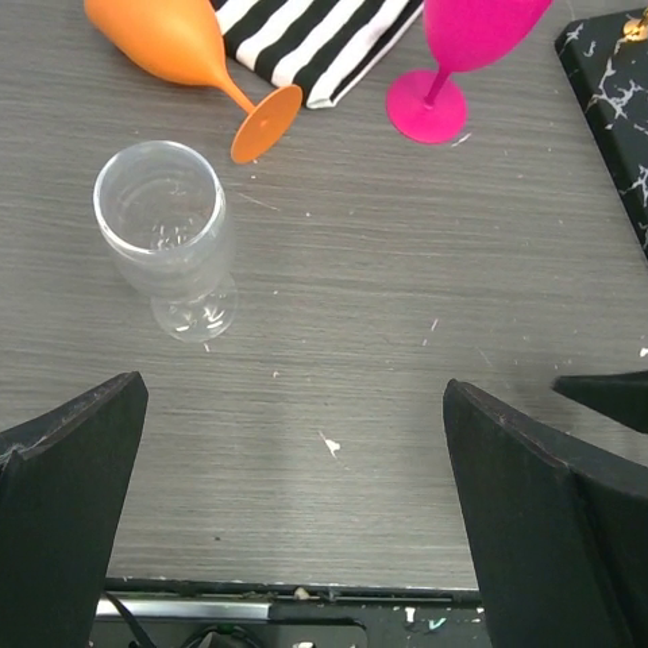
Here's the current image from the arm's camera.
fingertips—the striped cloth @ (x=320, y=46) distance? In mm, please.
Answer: Approx. 408 millimetres
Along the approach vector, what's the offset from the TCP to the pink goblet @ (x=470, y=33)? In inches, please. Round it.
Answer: Approx. 11 inches
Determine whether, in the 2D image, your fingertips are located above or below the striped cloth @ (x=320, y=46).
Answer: Below
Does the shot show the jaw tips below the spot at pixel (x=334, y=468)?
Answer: No
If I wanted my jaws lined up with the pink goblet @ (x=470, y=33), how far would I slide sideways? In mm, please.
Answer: 112 millimetres to the right
